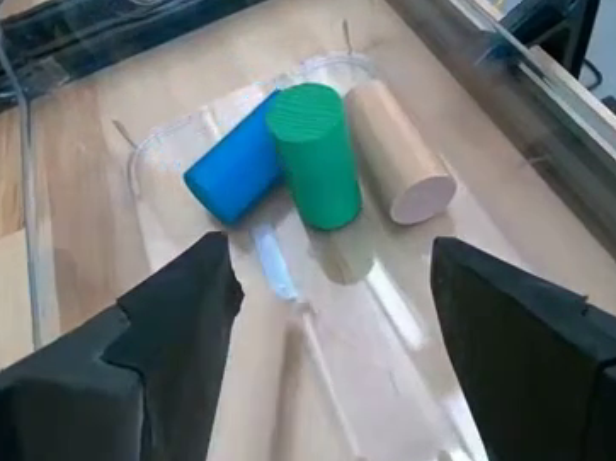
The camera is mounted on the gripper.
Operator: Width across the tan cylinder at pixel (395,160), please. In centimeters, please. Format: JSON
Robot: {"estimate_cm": 2.7}
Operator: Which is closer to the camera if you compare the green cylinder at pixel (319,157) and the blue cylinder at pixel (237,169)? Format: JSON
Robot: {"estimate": "green cylinder"}
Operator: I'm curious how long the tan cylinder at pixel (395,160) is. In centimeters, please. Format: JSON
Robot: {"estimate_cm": 6.6}
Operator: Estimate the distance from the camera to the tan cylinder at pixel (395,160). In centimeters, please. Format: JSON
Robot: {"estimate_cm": 22.3}
